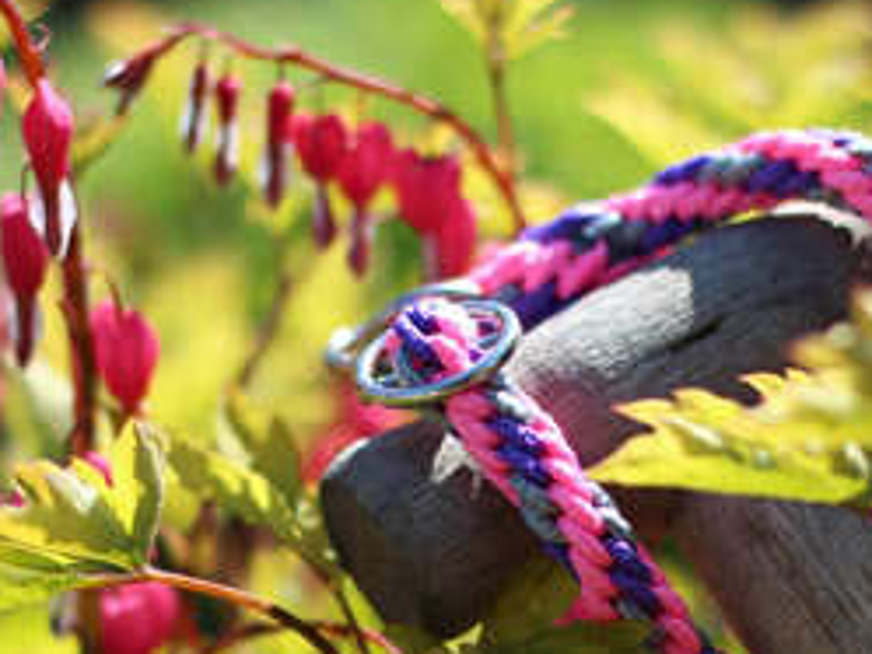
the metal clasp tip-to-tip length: 0.031 m
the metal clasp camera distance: 0.424 m
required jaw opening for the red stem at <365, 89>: 0.003 m
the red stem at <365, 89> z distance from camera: 0.464 m
